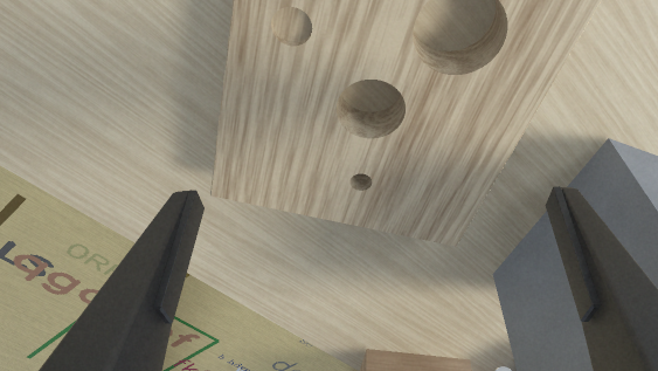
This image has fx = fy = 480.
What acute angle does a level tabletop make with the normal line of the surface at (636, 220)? Roughly 0 deg.
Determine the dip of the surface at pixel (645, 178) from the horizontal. Roughly 90 deg.
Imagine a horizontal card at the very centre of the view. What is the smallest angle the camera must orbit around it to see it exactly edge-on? Roughly 49 deg.
